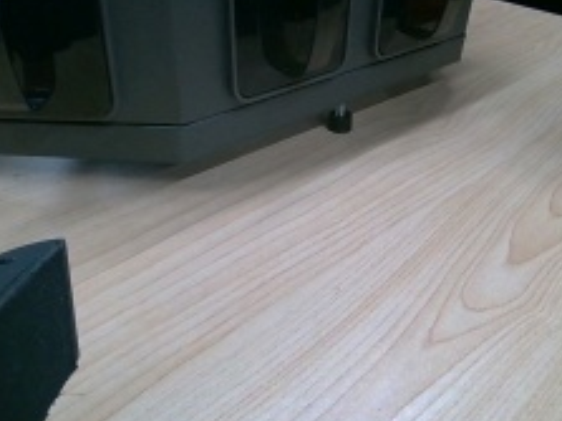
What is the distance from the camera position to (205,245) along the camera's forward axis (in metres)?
0.25

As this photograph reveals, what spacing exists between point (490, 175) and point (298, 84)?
4.90 inches

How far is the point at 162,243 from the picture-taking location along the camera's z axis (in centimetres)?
25.4

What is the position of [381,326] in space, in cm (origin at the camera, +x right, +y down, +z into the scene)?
(4.0, 4.6, 21.7)

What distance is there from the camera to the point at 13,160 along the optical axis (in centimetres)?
30.8

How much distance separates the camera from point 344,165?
32.6 cm

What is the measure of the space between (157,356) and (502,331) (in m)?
0.14

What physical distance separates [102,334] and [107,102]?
11.2 centimetres

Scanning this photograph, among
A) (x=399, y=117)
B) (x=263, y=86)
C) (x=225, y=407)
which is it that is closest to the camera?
(x=225, y=407)

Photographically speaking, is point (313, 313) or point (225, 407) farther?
point (313, 313)

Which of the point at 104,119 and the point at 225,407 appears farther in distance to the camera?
the point at 104,119

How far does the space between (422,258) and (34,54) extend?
0.20 metres

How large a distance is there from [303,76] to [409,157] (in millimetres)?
84

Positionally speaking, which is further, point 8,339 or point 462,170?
point 462,170

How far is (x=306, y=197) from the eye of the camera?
293 millimetres

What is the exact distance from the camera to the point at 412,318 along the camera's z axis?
222mm

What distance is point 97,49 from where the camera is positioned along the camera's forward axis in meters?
0.24

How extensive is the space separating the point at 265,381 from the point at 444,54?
0.32 m

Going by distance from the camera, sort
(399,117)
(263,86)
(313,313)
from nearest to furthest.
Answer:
(313,313)
(263,86)
(399,117)

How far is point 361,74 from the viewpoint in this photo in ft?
1.16

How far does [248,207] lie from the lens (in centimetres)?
28.2

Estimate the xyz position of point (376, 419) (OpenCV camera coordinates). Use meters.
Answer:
(0.032, 0.070, 0.181)

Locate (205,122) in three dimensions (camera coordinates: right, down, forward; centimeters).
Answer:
(-3.8, -4.4, 27.4)
